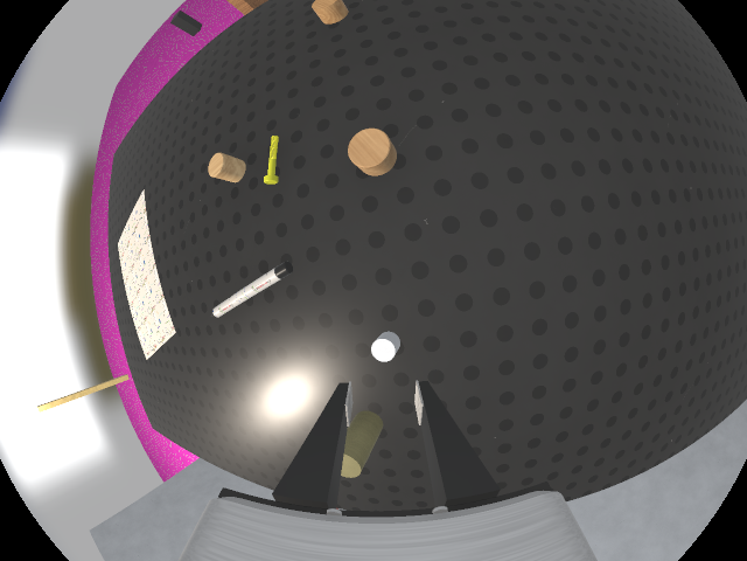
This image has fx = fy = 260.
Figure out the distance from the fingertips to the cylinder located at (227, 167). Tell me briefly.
approx 26.2 cm

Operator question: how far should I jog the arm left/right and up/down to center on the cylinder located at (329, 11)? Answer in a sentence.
Correction is 6.0 cm to the left and 36.9 cm up.

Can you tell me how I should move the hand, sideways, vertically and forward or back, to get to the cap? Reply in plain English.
Estimate: 0.3 cm to the right, 0.2 cm up and 5.8 cm forward.

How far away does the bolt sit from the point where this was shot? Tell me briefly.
23.0 cm, roughly.

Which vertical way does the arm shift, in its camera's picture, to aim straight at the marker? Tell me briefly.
Direction: up.

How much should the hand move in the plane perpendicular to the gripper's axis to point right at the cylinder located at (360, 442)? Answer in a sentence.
1.8 cm to the left and 7.7 cm down should do it.

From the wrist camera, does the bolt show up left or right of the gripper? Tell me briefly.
Hmm, left.

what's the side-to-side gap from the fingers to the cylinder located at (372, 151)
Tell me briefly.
Something like 0.8 cm to the left.

